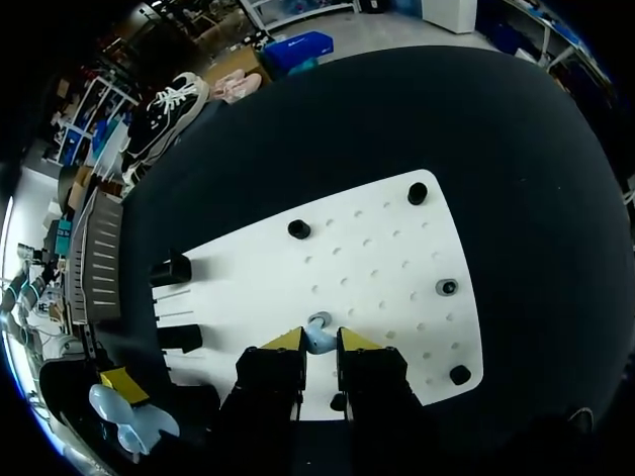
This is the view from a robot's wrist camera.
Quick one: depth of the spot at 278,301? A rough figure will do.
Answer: 6 inches
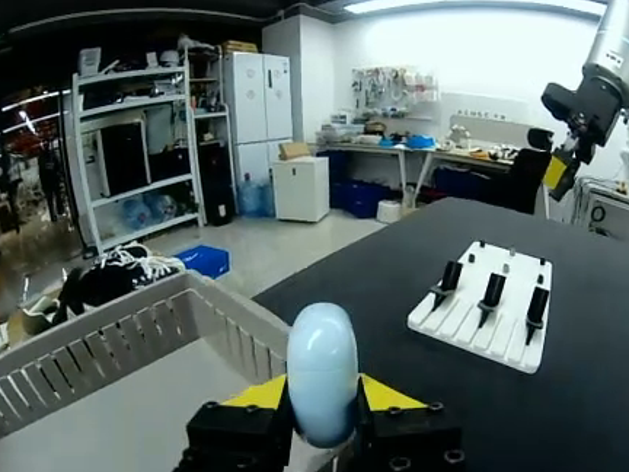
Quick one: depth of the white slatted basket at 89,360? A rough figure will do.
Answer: 9 inches
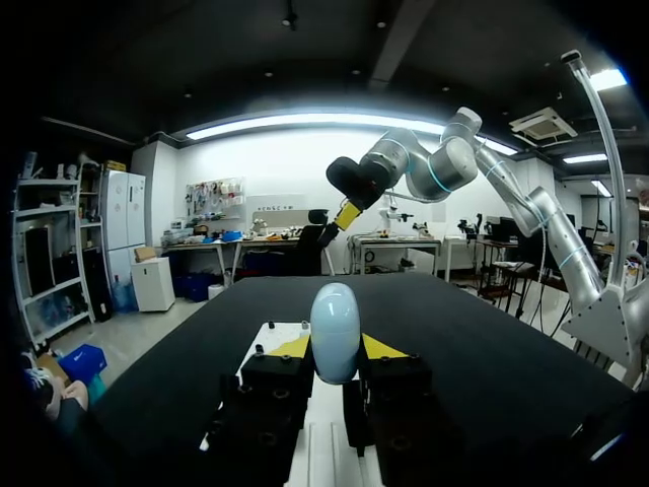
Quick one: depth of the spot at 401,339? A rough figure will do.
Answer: 13 inches
